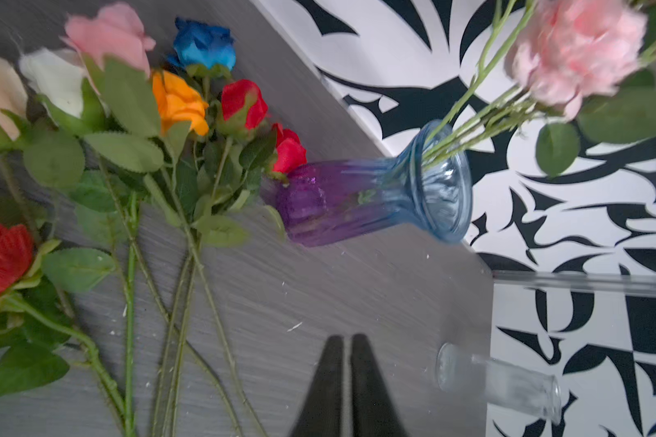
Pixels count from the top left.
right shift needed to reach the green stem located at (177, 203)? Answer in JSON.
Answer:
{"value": false}
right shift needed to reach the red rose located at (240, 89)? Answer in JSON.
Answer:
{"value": false}
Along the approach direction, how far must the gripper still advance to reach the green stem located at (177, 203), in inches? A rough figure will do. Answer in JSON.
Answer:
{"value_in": 7}
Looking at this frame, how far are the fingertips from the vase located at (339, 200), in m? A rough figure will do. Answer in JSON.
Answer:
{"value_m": 0.21}
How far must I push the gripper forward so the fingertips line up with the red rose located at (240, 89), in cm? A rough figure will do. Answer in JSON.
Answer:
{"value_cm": 23}
